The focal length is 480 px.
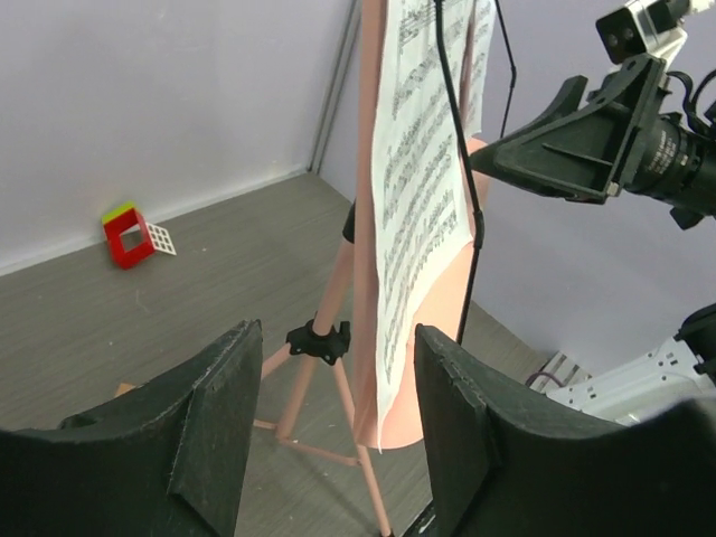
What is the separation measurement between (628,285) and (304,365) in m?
0.627

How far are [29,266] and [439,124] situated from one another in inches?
31.28

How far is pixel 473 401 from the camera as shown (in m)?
0.085

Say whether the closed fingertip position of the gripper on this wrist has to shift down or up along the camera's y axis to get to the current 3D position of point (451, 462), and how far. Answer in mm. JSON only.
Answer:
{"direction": "down", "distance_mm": 20}

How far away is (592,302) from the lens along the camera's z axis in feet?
2.995

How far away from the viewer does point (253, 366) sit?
131mm

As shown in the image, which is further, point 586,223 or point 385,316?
point 586,223

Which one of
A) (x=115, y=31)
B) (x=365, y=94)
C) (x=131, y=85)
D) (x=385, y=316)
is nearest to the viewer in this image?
(x=365, y=94)

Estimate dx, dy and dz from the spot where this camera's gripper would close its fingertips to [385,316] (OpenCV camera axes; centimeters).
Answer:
(1.8, 0.1, 5.2)

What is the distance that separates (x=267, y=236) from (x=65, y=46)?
0.479 meters

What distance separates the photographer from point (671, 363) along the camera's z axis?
597mm

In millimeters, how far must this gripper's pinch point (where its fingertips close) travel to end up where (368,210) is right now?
42

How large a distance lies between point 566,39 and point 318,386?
68.2 cm

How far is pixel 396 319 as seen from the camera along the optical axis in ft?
0.773

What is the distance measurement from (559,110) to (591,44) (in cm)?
46.6

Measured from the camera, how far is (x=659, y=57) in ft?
1.203

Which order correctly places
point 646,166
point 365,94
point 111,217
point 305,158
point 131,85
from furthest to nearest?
1. point 305,158
2. point 111,217
3. point 131,85
4. point 646,166
5. point 365,94

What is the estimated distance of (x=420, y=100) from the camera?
7.84 inches

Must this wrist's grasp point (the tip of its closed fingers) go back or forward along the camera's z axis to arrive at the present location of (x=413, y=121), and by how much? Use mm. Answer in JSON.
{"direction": "forward", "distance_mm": 47}

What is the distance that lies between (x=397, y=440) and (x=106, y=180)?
78.5 centimetres

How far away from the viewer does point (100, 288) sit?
0.795m

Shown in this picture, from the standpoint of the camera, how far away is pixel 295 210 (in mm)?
1090

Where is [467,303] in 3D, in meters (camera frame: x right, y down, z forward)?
(0.074, 0.024, 0.332)

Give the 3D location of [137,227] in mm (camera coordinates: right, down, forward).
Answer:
(-399, -74, 860)

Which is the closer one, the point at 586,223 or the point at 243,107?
the point at 586,223

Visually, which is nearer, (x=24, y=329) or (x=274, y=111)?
(x=24, y=329)

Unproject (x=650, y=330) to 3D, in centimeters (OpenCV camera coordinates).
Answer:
(51.8, 11.0, 86.3)
